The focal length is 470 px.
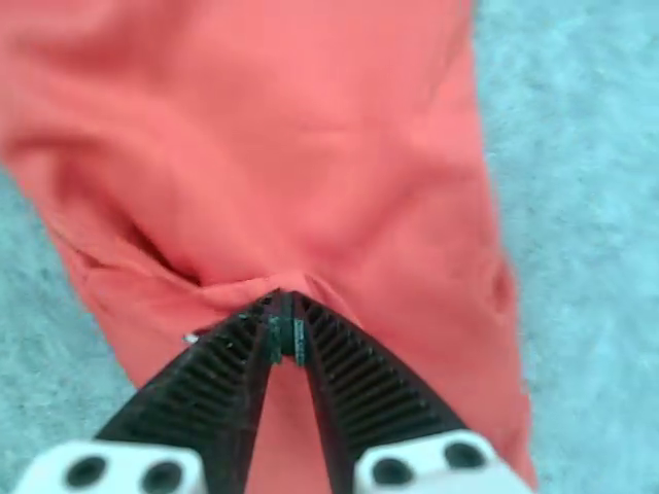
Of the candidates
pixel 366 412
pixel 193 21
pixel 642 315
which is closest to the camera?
pixel 366 412

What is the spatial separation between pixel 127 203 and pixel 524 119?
12.4cm

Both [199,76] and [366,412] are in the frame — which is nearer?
[366,412]

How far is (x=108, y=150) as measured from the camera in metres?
0.132

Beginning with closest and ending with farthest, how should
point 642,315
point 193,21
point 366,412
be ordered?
1. point 366,412
2. point 193,21
3. point 642,315

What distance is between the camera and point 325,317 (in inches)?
4.66

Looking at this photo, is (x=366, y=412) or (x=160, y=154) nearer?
(x=366, y=412)

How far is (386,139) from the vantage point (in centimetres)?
14.1

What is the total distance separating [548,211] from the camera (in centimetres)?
15.9

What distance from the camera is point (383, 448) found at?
77mm

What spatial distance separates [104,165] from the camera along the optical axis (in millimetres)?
133

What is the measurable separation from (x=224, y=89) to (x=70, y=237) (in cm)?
6.1

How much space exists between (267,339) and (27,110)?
0.293 feet

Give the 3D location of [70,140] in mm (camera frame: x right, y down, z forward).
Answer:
(-70, -28, 130)

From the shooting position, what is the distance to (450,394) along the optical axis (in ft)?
0.512

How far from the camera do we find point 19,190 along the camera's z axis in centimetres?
13.1

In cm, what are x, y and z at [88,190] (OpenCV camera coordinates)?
(-6.8, -1.5, 13.5)

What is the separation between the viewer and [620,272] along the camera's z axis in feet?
0.561

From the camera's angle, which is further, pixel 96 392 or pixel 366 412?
pixel 96 392

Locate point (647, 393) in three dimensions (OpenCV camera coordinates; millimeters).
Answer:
(134, 63, 193)

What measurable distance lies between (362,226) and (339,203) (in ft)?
0.034

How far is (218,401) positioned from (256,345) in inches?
0.76
